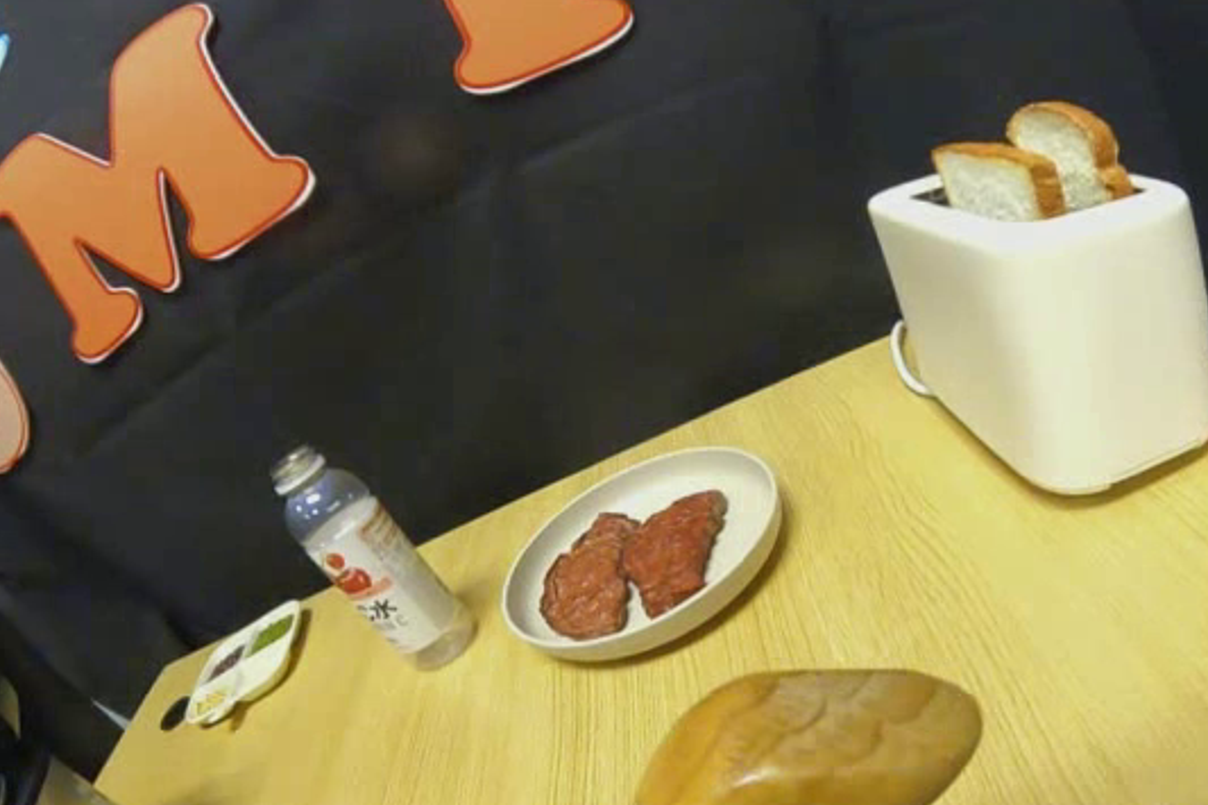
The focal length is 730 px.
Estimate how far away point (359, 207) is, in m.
0.568
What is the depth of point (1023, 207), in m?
0.286
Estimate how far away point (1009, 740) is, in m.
0.261
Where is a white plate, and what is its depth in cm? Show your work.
Location: (635, 490)
Opposite edges: (510, 625), (777, 491)
Size in pixels = √((777 − 510)² + (625 − 491)²) = 299 px
Actual size ≈ 20.8 cm
Distance = focal length × actual size / size in pixels = 730 × 20.8 / 299 = 50.8 cm
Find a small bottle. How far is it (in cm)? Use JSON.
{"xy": [343, 524], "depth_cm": 45.2}
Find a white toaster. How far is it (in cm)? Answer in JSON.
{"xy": [1059, 320], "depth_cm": 28.4}
